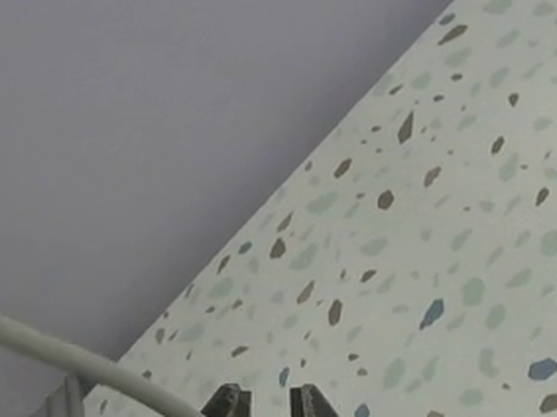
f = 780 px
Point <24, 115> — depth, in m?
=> 0.635 m
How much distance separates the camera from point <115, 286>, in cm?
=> 71.9 cm
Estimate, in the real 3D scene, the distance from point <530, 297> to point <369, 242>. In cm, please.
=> 15.1 cm
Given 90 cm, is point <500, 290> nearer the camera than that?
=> Yep
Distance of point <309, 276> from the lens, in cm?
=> 56.7 cm
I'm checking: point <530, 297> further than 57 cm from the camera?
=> Nope
